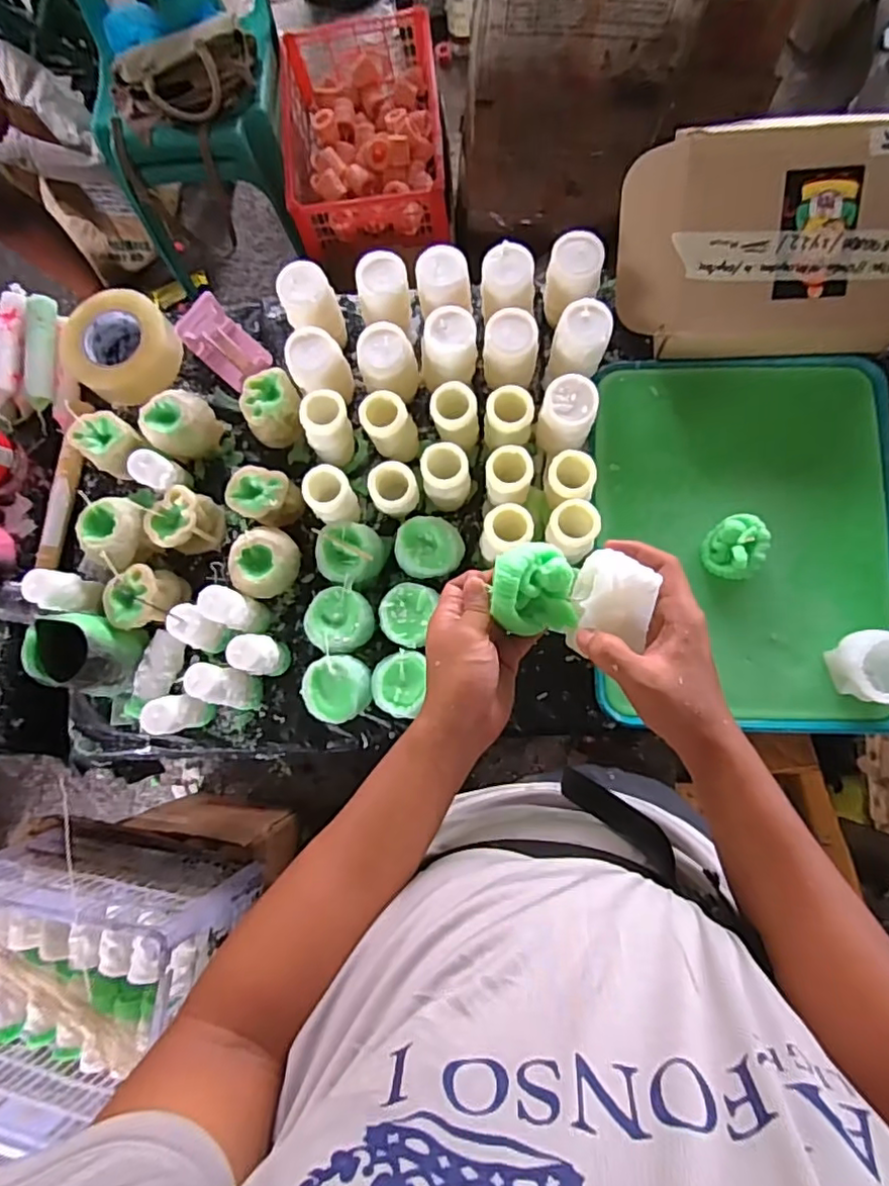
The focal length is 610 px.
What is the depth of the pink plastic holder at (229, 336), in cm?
76.9
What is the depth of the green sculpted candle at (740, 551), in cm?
67.9
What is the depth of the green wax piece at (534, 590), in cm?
45.5
